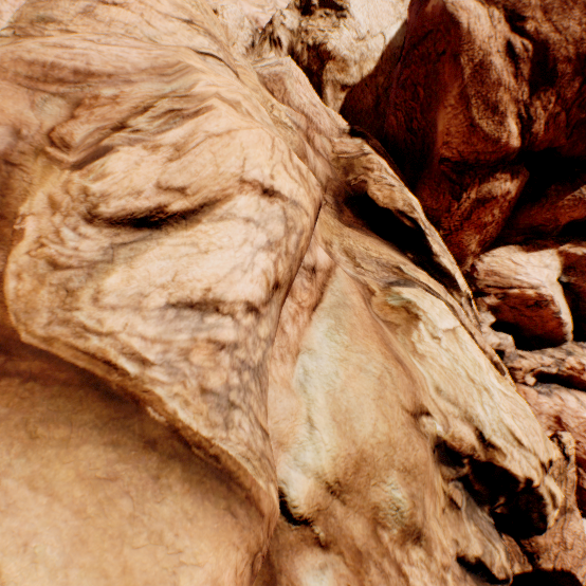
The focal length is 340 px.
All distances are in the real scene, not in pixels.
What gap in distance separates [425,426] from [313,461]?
2379mm

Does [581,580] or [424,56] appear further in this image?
[424,56]

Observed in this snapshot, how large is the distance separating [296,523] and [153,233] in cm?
467

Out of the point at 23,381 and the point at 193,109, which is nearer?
the point at 23,381

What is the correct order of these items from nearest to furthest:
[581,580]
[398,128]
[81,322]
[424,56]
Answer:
[81,322]
[581,580]
[424,56]
[398,128]

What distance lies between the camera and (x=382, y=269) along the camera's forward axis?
9554mm

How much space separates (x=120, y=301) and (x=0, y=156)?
11.4ft

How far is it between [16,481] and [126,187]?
4.17 metres

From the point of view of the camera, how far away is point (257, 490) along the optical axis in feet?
12.4

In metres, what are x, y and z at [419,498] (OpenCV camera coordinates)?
(2.01, 3.25, 5.53)

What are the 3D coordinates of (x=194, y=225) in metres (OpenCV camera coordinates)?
(-1.44, -0.99, 4.89)

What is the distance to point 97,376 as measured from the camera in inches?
159

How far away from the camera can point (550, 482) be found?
26.6 feet

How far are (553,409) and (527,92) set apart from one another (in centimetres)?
1073

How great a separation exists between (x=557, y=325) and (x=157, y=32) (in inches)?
616

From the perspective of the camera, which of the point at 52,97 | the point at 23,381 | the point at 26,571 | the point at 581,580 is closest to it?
the point at 26,571

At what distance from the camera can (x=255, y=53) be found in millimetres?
22291

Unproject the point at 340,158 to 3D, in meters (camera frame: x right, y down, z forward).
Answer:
(1.92, -5.51, 13.49)

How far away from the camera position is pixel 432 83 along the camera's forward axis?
12.4m

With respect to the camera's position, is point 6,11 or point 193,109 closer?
point 193,109

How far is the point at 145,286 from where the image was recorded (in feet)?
15.5

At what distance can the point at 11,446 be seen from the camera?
3442mm

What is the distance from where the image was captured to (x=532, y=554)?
361 inches
